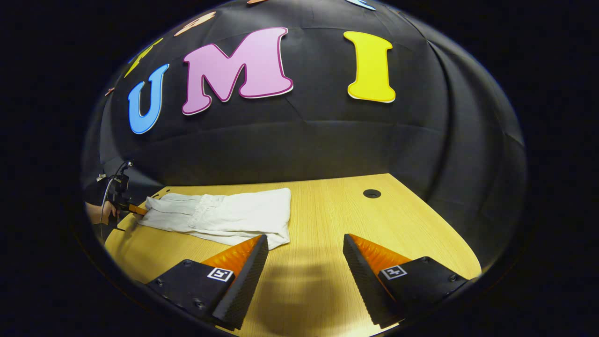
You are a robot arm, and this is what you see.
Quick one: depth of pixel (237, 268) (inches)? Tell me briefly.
3 in, roughly.
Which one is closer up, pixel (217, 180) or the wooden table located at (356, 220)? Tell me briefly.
I'd say the wooden table located at (356, 220).
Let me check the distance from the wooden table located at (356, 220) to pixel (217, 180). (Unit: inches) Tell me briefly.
Roughly 20 in.
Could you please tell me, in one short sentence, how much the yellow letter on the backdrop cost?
I'm afraid the photo can't tell me what the yellow letter cost.
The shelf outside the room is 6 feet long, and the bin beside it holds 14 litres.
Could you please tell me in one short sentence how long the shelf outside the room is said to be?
The shelf outside the room is said to be 6 feet long.
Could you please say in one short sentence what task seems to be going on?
Grippers seem to be handling or folding a piece of white fabric on a table.
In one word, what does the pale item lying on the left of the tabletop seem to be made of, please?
Fabric
